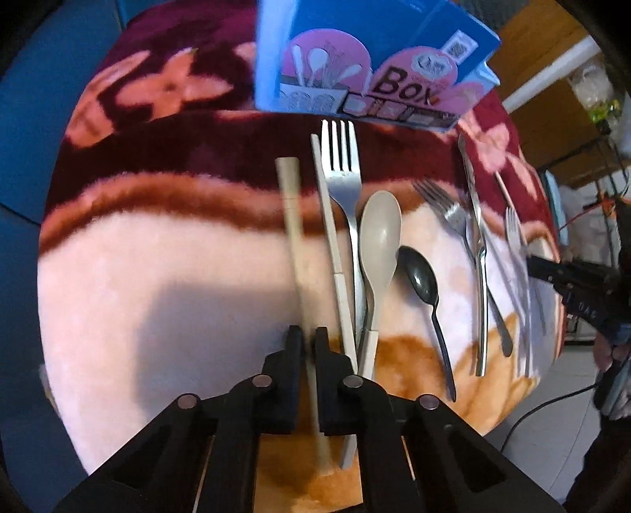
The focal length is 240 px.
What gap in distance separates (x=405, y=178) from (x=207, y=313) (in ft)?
0.495

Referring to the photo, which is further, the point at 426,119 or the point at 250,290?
the point at 426,119

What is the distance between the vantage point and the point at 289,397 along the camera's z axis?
6.9cm

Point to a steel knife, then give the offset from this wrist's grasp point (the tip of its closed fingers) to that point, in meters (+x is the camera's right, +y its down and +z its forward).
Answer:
(475, 221), offset (0.128, -0.072, 0.024)

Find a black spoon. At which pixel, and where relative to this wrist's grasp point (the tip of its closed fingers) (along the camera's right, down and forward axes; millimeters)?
(422, 280), offset (66, -29, 1)

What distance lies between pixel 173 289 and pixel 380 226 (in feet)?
0.386

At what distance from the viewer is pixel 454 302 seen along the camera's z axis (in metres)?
0.148

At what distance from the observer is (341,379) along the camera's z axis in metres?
0.076

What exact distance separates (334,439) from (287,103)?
8.42 inches

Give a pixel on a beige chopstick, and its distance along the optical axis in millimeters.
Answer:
(291, 221), 128 millimeters

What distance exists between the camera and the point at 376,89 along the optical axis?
12.1 cm

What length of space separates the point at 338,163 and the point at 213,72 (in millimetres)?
138

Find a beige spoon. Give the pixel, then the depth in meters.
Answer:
(379, 237), 0.132 meters

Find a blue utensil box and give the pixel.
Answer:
(375,59)

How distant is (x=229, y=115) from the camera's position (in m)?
0.131

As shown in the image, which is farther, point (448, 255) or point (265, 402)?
point (448, 255)

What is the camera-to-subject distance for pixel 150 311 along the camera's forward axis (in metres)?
0.107

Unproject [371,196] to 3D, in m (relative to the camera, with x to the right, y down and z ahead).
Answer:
(0.038, -0.045, 0.142)

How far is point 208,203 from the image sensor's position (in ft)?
0.394

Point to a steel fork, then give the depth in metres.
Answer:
(344, 174), 0.137 metres

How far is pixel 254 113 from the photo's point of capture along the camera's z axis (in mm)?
135

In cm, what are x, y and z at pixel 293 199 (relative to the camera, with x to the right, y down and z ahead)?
(-0.9, -3.9, 13.0)

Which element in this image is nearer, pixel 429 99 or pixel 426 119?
pixel 429 99
